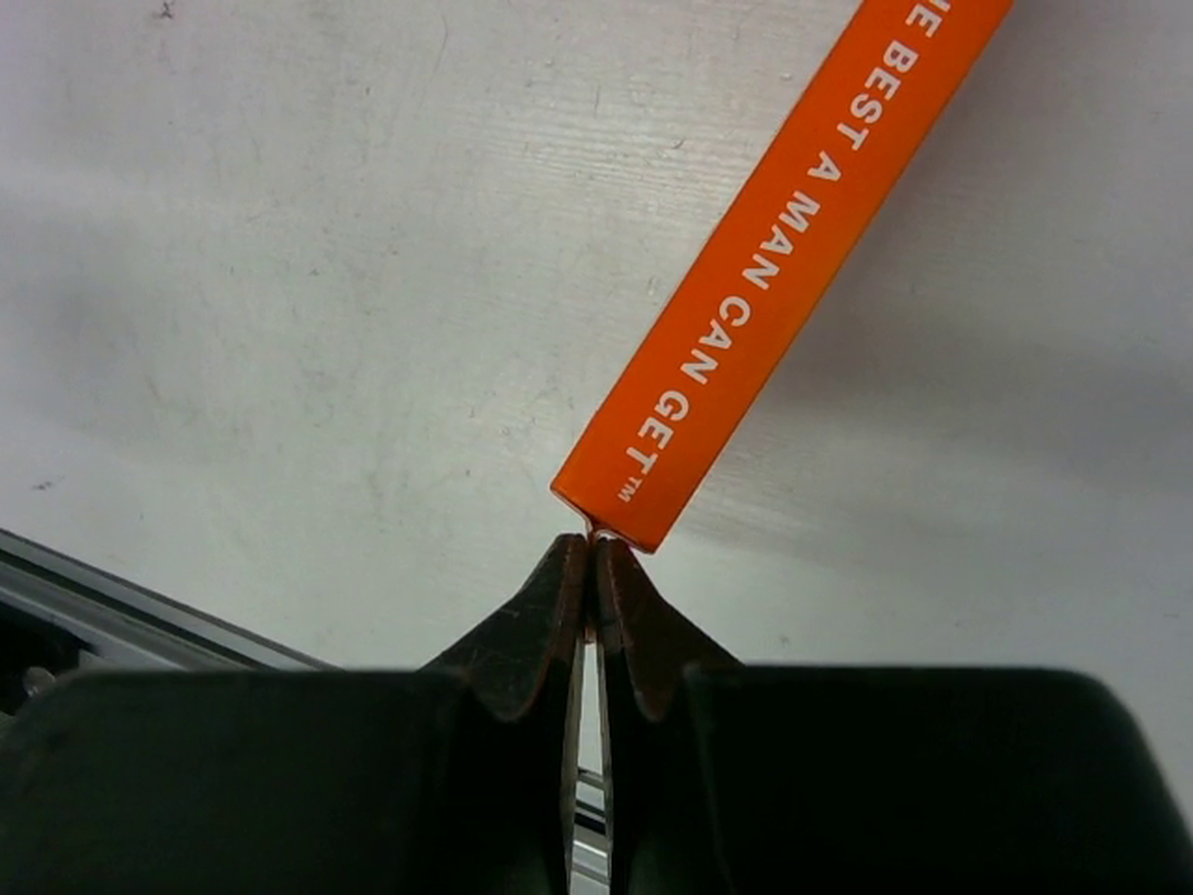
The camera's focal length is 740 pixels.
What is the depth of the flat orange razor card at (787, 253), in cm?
13.5
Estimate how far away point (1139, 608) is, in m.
0.245
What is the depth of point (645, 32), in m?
0.258
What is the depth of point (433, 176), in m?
0.295
